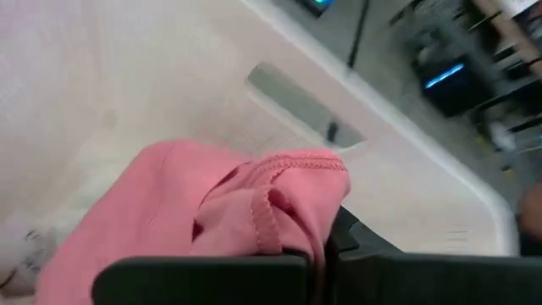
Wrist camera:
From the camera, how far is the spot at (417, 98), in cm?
Around 275.1cm.
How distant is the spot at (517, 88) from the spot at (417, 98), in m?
About 1.029m, straight-line.
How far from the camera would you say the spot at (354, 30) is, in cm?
Maybe 263.5cm.
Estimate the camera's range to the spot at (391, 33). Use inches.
120.7in from the camera.
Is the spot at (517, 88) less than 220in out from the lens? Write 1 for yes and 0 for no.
1
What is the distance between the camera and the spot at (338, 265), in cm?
Maybe 6.2cm.
